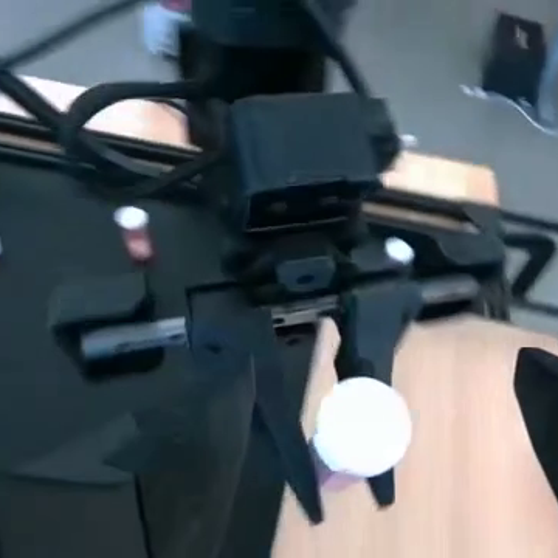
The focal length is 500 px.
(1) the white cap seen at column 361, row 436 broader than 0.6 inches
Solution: Yes.
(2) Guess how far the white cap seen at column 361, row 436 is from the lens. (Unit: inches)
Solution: Judging by eye, the white cap seen at column 361, row 436 is 5.4 inches from the camera.
